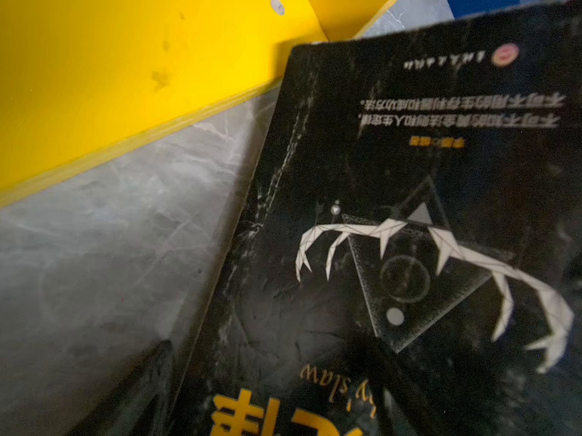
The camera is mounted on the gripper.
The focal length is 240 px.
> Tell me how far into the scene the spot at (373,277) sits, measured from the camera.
Somewhere near 0.092 metres.
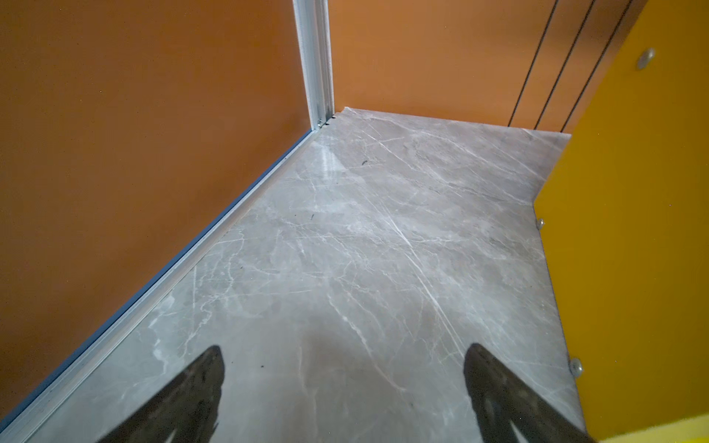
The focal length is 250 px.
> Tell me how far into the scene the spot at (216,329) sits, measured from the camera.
Somewhere near 0.194 metres.
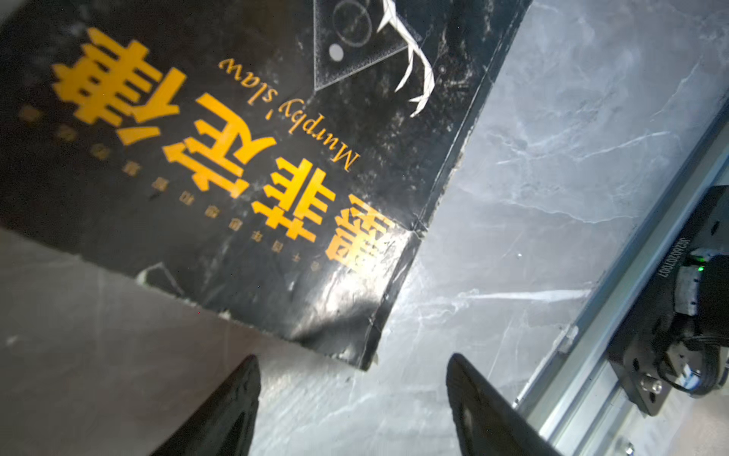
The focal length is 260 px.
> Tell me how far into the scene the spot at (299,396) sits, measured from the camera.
Somewhere near 0.117 metres.
